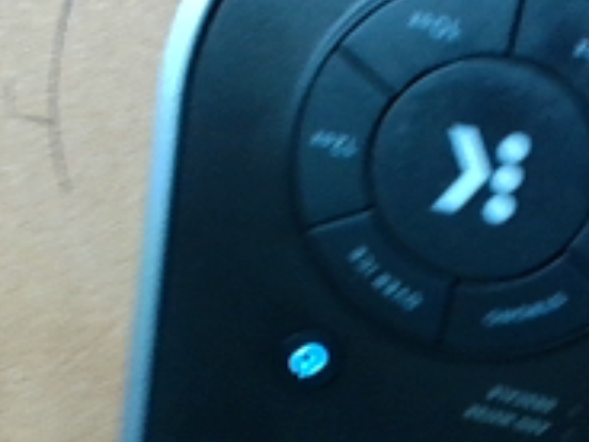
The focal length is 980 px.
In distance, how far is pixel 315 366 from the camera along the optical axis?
0.188 m

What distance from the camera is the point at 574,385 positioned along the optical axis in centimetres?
17.7

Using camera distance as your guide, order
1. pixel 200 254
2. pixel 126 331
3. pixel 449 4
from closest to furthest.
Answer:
pixel 449 4 < pixel 200 254 < pixel 126 331

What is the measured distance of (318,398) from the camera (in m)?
0.190

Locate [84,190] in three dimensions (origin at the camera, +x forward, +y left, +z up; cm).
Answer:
(53.0, 11.3, 1.6)

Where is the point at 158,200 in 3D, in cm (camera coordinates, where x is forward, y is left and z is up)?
(18.4, 2.6, 0.4)

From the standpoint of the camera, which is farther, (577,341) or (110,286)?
(110,286)

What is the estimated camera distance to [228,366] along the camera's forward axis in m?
0.192

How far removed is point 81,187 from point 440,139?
1.273 feet

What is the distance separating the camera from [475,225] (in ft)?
0.562

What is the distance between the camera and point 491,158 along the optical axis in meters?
0.167

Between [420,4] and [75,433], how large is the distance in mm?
469

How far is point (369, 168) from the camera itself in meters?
0.173

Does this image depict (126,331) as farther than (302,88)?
Yes

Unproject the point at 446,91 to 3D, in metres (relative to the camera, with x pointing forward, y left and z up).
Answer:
(0.166, -0.026, 0.022)

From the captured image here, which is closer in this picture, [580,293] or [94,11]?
[580,293]

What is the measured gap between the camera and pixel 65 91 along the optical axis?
1.694 ft

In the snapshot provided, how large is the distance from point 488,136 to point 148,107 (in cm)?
36.2

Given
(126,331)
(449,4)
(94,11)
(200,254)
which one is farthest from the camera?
(126,331)

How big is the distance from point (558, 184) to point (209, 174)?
0.204 feet

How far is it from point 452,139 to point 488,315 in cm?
3.3

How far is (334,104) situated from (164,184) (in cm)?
3.6

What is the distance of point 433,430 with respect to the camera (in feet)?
0.610
